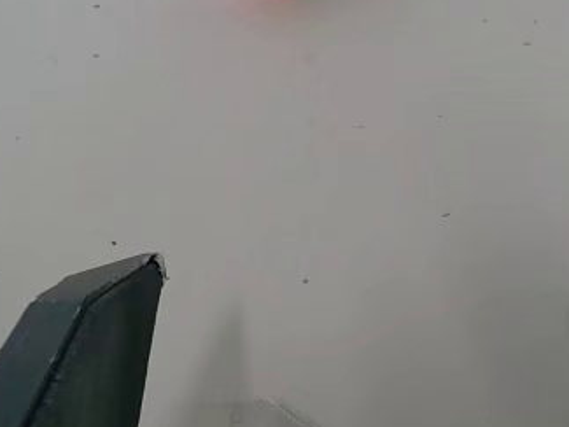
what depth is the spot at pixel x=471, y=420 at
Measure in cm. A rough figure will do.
12
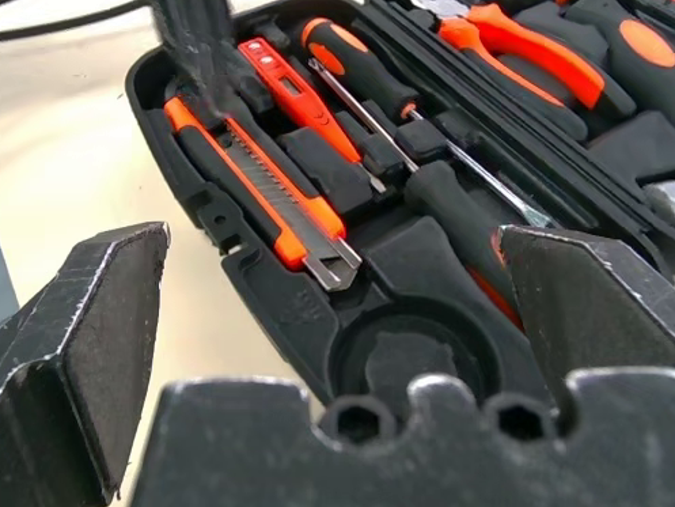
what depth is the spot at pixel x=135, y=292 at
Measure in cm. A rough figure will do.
8
